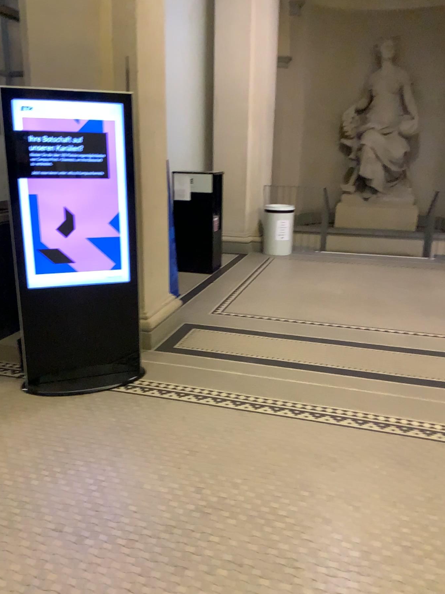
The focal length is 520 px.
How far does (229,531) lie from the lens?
7.07 feet

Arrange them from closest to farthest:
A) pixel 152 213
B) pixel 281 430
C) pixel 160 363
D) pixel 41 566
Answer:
pixel 41 566
pixel 281 430
pixel 160 363
pixel 152 213

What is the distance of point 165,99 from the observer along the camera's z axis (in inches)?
186

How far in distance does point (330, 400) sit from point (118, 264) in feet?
5.28

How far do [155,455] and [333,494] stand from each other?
0.90m

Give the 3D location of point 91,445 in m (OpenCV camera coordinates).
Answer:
(-0.69, 0.78, 2.75)

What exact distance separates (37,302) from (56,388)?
1.84 feet

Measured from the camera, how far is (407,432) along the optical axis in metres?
2.93

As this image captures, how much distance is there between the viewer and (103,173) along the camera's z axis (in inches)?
127

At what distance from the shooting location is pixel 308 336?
436cm

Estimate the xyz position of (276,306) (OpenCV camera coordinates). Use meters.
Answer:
(0.51, 0.09, 4.95)

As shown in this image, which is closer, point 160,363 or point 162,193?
point 160,363

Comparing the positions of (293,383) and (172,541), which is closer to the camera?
(172,541)

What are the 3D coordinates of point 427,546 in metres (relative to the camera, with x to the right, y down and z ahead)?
(0.81, 0.99, 2.09)

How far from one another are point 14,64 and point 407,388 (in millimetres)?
3554

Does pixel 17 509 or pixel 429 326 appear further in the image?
pixel 429 326

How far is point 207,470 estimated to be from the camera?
8.41 feet

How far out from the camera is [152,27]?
377cm

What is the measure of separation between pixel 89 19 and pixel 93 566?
3223 mm

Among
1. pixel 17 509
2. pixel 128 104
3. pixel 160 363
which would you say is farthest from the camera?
pixel 160 363

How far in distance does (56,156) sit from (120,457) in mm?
1766

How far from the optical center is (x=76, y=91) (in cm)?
318

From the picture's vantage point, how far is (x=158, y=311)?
433cm
